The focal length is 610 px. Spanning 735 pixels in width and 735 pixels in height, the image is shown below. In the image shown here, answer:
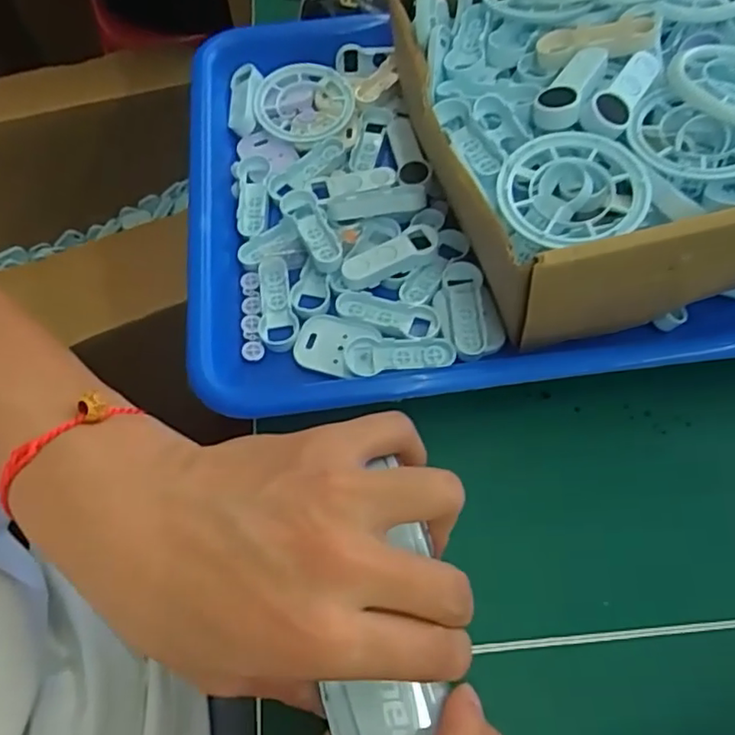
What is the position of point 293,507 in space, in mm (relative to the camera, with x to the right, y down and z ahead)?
(-21, 40, 175)

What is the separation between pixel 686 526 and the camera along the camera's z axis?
11.00 inches

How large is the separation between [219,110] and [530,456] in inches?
10.40

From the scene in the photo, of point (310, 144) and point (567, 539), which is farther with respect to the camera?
point (310, 144)

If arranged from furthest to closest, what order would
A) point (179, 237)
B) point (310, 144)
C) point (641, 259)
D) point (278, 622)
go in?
point (179, 237) → point (310, 144) → point (641, 259) → point (278, 622)

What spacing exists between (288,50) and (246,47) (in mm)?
25

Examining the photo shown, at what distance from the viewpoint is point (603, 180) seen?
0.24 metres

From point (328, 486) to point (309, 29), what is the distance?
0.985 ft

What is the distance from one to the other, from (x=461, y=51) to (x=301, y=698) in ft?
0.94

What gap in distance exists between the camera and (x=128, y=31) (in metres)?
0.83

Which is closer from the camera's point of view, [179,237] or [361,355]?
[361,355]

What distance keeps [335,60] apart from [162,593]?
1.050 feet

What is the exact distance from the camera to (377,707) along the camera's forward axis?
19.5cm

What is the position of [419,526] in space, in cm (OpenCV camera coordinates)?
(1.7, 5.4, 20.5)

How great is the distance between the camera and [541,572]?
291 millimetres

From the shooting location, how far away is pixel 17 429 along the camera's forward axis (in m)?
0.19

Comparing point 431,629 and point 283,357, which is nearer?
point 431,629

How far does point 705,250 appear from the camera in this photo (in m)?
0.23

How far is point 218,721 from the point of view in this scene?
0.931 feet

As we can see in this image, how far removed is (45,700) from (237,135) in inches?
11.52

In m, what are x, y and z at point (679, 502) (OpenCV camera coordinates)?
(0.143, 0.062, 0.279)

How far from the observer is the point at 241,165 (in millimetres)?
335

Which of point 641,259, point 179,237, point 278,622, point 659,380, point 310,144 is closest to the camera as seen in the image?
point 278,622
